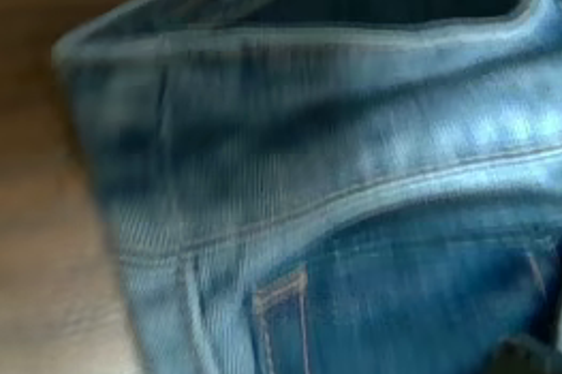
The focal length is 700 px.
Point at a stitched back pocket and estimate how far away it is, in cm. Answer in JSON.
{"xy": [389, 310], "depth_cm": 14.1}
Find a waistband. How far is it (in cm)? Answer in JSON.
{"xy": [261, 129], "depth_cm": 13.1}
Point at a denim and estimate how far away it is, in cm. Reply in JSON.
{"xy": [479, 118], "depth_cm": 13.4}
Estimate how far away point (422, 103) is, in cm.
13.3
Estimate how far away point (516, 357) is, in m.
0.088
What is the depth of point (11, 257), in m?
0.128
